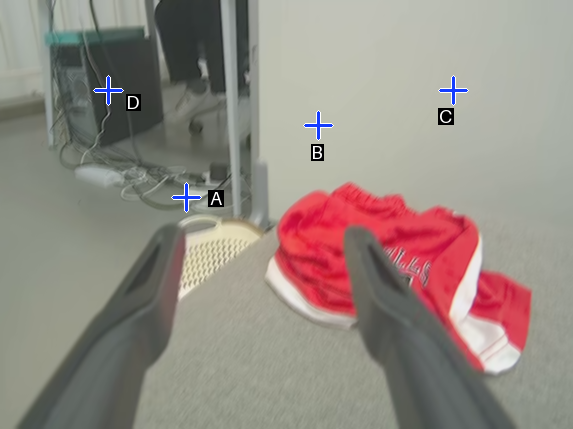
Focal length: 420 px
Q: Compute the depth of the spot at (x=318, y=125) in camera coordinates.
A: 36.5 inches.
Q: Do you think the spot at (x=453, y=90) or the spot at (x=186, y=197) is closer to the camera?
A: The spot at (x=453, y=90).
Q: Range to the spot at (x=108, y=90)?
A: 69.3 inches.
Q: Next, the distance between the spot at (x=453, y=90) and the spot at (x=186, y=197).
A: 36.4 inches.
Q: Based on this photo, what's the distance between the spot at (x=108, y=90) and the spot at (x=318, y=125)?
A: 48.5 inches.
